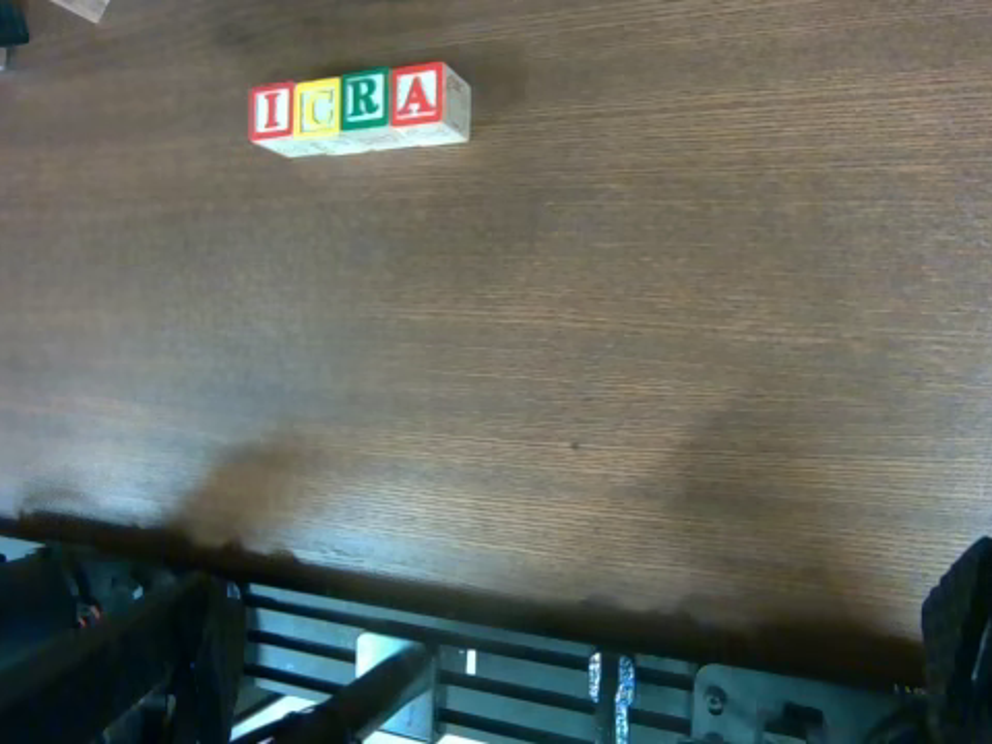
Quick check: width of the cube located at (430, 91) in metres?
Approximately 0.039 metres.

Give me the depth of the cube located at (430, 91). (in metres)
Approximately 0.331 metres.

